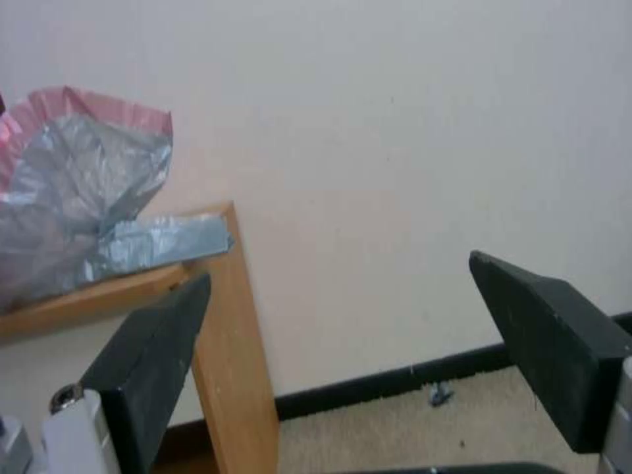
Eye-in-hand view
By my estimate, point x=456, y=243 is 74.7 cm from the camera.
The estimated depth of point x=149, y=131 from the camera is 45.1 cm.
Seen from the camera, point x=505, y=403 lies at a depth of 73.4 cm.
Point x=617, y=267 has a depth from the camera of 77.6 cm.
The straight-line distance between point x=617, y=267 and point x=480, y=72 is 51.6 cm.
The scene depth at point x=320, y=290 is 75.9 cm.
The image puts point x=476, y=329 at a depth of 80.1 cm.
